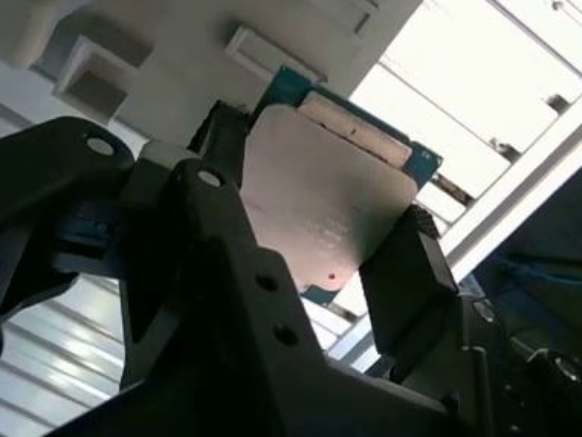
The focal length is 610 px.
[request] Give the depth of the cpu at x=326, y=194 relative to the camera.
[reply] Approx. 0.15 meters
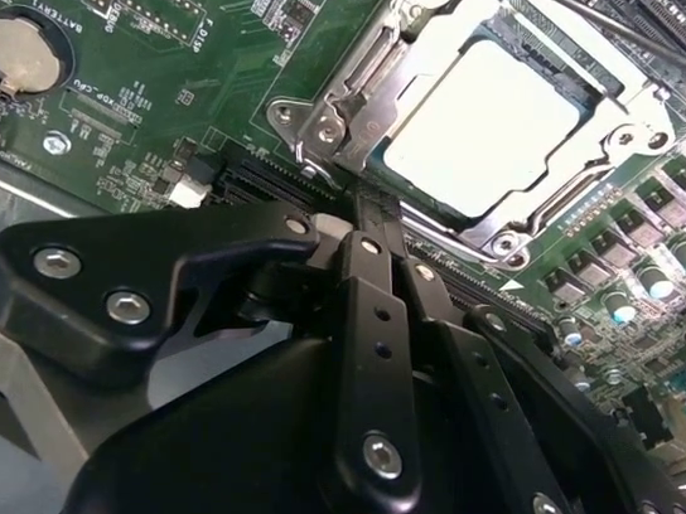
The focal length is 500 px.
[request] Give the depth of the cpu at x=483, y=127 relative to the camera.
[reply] Approx. 0.14 meters
